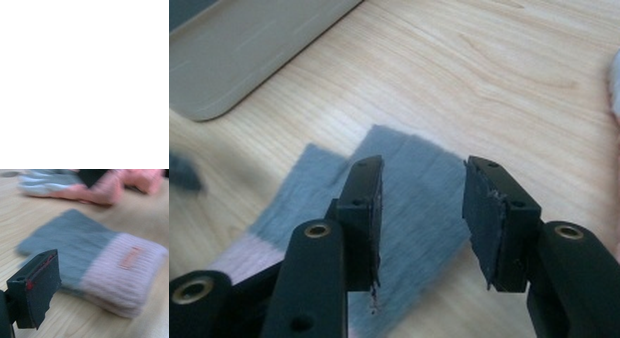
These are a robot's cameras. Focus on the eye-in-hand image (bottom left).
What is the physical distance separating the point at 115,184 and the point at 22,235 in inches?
6.59

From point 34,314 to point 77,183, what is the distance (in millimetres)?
246

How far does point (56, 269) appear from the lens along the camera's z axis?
98 millimetres

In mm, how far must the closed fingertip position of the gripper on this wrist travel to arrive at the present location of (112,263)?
34

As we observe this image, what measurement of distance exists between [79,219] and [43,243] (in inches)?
2.41

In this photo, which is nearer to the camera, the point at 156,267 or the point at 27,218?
the point at 156,267

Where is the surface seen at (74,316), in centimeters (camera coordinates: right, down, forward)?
(-0.8, 5.5, 13.5)

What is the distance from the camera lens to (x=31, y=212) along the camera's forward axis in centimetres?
26.9

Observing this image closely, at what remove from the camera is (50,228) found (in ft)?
0.683

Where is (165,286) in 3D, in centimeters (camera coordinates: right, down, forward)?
(8.5, 3.4, 14.9)

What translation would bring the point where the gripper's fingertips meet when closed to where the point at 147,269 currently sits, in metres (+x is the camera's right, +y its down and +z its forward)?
(0.035, 0.007, 0.027)

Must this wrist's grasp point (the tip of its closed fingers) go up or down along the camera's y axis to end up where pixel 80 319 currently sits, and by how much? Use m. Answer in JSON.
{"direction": "down", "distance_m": 0.049}

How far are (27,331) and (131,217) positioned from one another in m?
0.209

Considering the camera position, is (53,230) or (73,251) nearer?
(73,251)

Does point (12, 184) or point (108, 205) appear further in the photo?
point (12, 184)

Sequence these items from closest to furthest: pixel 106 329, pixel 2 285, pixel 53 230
pixel 106 329
pixel 2 285
pixel 53 230

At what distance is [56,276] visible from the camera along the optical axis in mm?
98

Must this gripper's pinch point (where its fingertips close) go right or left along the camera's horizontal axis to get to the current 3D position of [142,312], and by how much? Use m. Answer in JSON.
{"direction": "right", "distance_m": 0.027}

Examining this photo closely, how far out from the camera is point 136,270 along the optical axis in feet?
0.448

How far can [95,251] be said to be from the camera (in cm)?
17.3

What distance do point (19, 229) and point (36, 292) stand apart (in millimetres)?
183

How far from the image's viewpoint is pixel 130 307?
11.9 centimetres

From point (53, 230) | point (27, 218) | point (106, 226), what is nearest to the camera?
point (53, 230)

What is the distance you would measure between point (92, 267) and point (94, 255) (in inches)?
1.05

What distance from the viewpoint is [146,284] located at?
0.128 m

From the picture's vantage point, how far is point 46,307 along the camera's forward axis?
0.276 ft

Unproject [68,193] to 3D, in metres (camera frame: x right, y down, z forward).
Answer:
(-0.027, -0.106, 0.277)
